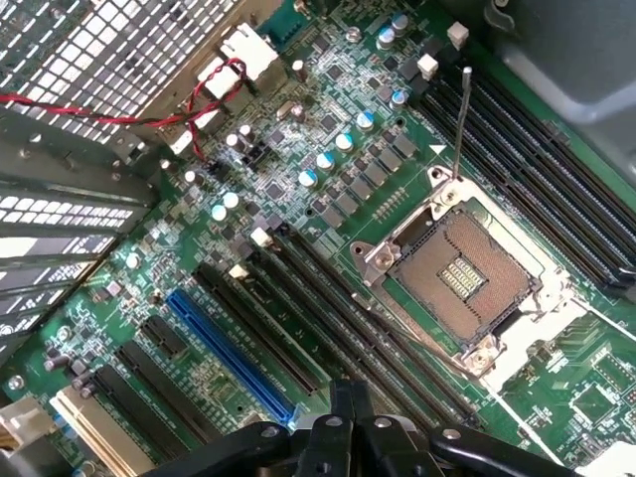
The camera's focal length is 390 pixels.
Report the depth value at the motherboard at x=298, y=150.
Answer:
21 centimeters
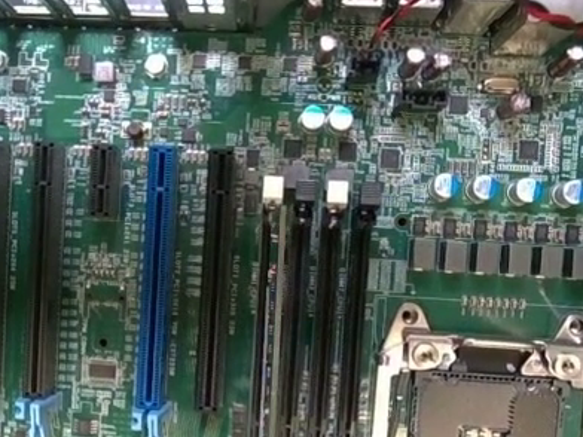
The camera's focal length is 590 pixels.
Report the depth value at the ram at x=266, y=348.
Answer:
20 centimeters
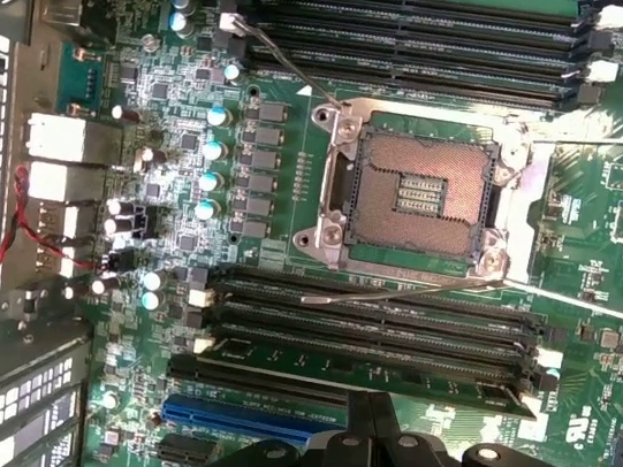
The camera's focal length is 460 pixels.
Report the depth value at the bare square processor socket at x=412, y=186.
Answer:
20 centimeters
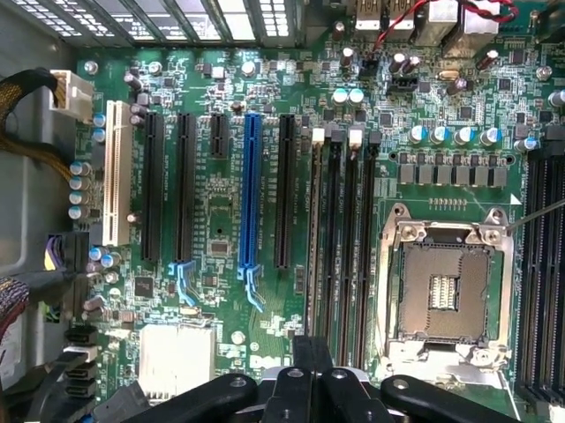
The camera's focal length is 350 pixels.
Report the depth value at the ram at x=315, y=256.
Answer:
21 centimeters
